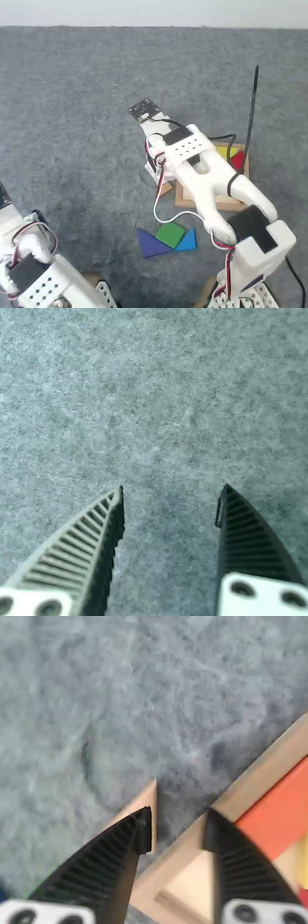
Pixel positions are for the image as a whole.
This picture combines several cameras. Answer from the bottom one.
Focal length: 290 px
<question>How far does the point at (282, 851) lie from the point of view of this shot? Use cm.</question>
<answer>Around 13.6 cm.</answer>
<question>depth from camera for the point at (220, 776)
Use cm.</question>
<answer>That's 13.4 cm.</answer>
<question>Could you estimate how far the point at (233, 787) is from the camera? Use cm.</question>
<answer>It's roughly 13.3 cm from the lens.</answer>
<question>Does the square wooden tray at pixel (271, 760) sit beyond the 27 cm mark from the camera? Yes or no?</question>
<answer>No.</answer>
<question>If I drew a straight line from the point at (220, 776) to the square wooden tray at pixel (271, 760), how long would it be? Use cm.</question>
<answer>My estimate is 2.3 cm.</answer>
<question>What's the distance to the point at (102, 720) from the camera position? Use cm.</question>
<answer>The point at (102, 720) sits about 12.8 cm away.</answer>
